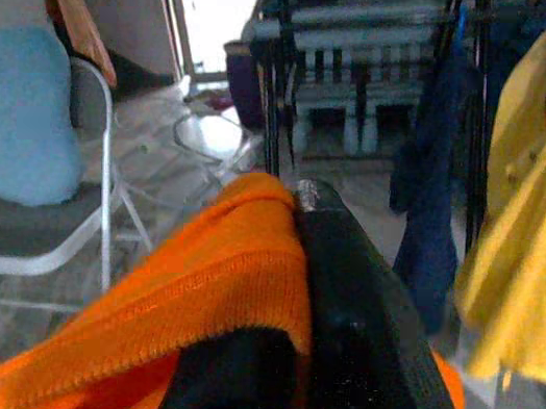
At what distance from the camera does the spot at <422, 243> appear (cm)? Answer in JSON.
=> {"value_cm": 67}
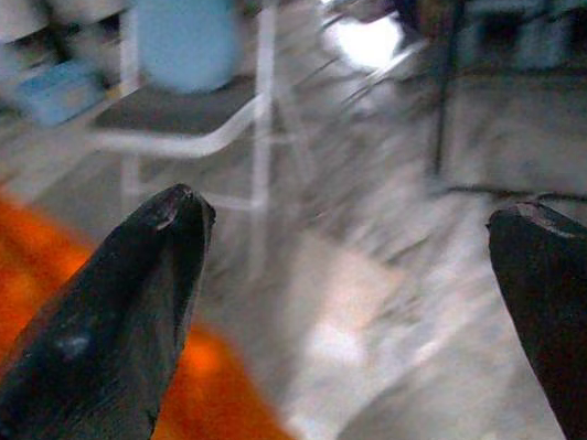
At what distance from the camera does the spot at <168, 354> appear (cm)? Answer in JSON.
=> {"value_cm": 8}
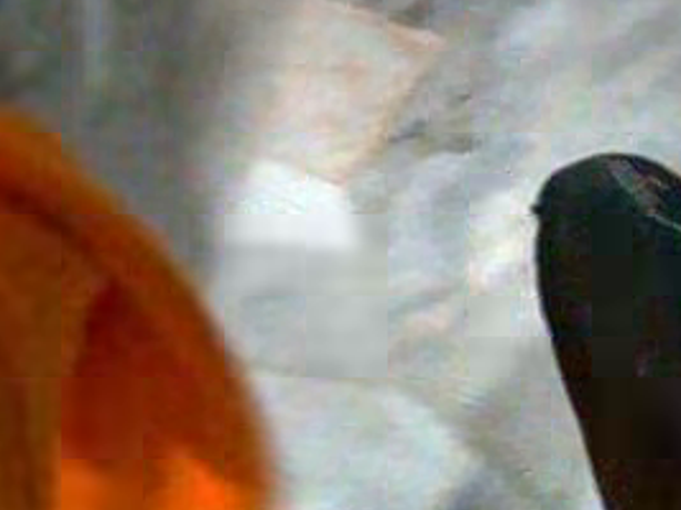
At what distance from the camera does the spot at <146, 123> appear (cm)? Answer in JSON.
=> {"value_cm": 102}
